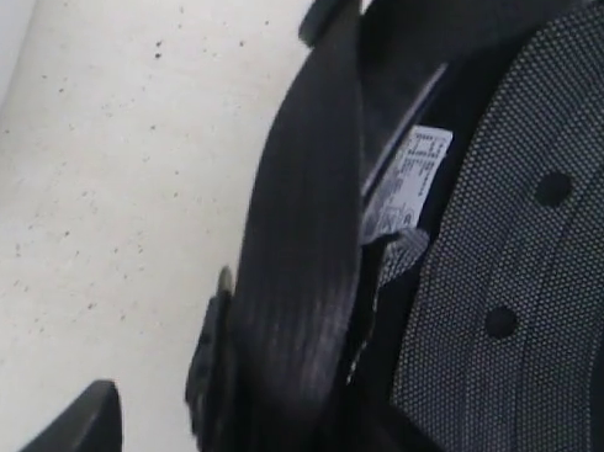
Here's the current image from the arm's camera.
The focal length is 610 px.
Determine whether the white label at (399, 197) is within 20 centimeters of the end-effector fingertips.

yes

